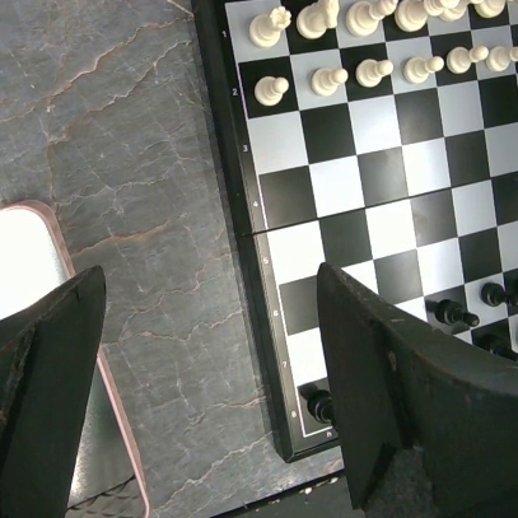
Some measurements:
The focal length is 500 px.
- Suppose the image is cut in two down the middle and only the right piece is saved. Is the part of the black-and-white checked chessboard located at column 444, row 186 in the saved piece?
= yes
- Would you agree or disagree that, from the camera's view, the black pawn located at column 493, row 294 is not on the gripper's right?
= disagree
